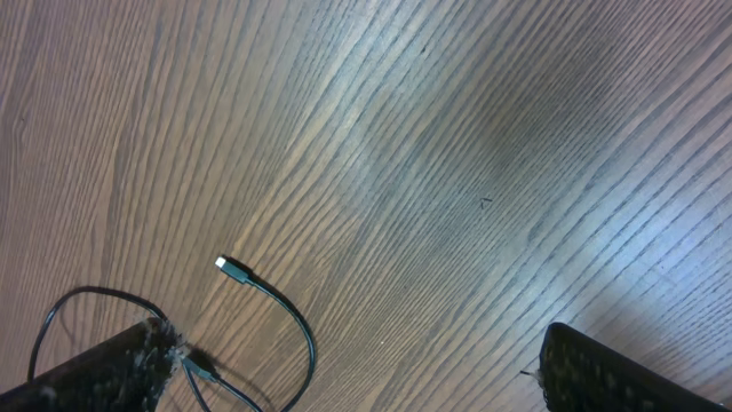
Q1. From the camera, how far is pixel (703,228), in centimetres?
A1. Relative to the camera, pixel (703,228) sits at a depth of 22.2 centimetres.

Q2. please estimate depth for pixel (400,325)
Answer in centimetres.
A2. Seen from the camera, pixel (400,325) lies at a depth of 29.2 centimetres.

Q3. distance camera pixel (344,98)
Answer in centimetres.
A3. The image puts pixel (344,98) at a depth of 24.3 centimetres.

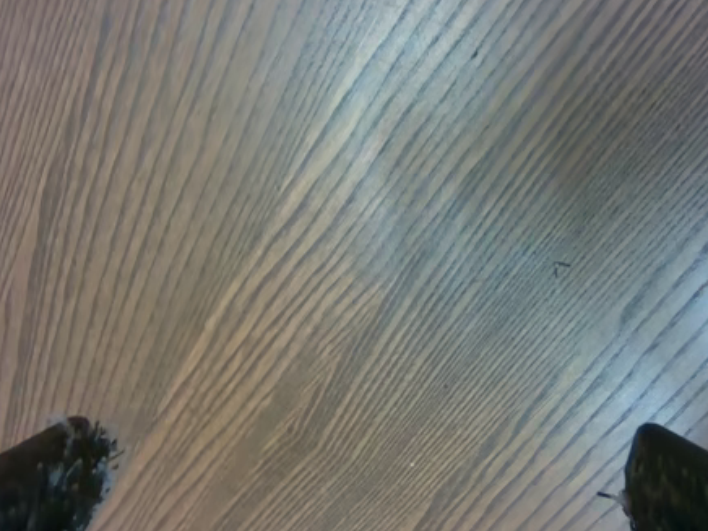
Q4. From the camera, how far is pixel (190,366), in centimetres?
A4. Relative to the camera, pixel (190,366) sits at a depth of 32.1 centimetres.

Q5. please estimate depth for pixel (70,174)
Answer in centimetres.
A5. Seen from the camera, pixel (70,174) lies at a depth of 29.9 centimetres.

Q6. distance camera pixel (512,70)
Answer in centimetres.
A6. The image puts pixel (512,70) at a depth of 22.1 centimetres.

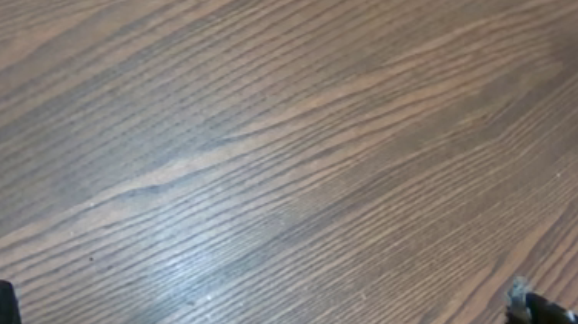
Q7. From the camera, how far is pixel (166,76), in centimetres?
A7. Relative to the camera, pixel (166,76) sits at a depth of 33.1 centimetres.

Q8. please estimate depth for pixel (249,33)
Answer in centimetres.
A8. Seen from the camera, pixel (249,33) lies at a depth of 36.0 centimetres.

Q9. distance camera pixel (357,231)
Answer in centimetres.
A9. The image puts pixel (357,231) at a depth of 33.6 centimetres.

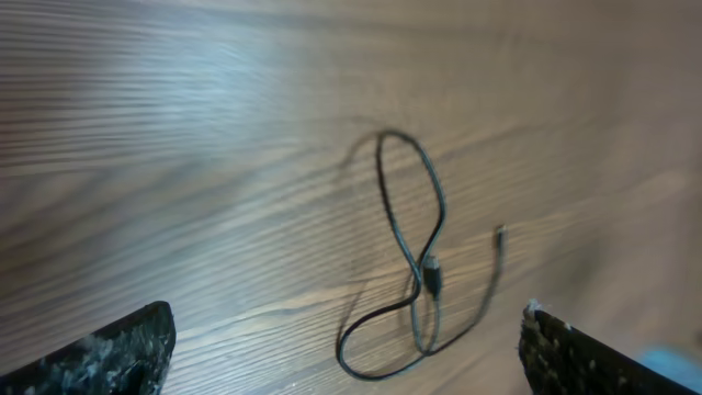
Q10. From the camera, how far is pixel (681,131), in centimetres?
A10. Relative to the camera, pixel (681,131) sits at a depth of 67.1 centimetres.

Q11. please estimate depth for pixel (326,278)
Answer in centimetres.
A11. Seen from the camera, pixel (326,278) lies at a depth of 30.4 centimetres.

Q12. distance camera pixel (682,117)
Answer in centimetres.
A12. The image puts pixel (682,117) at a depth of 65.9 centimetres.

